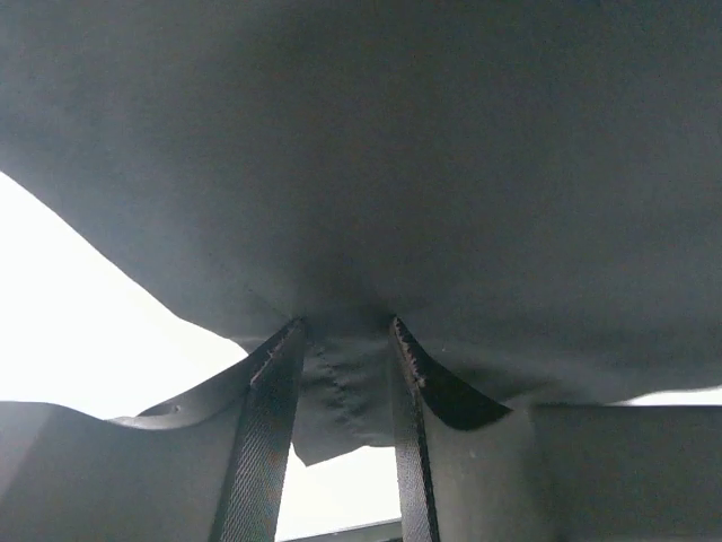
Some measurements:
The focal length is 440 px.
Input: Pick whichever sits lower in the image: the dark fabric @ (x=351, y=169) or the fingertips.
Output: the fingertips
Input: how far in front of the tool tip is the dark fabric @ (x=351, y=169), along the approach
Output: approx. 0.008 metres
